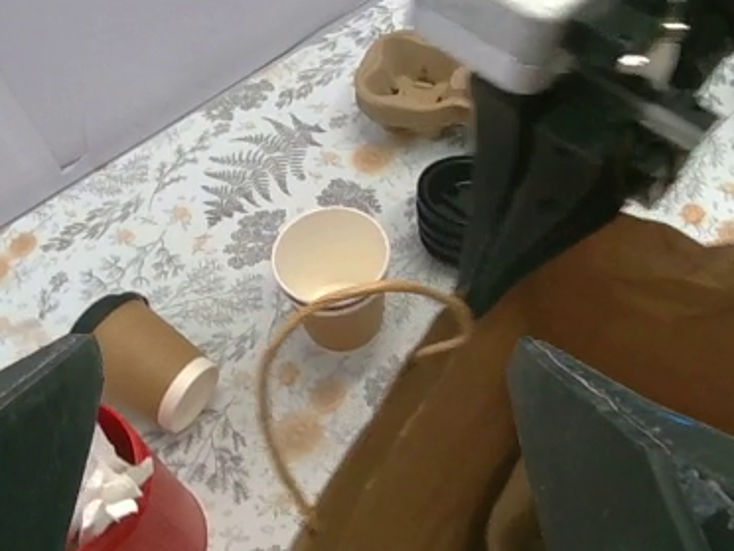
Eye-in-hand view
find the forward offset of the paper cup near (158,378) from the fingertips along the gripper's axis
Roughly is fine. 22 centimeters
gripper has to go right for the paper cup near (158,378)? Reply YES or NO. NO
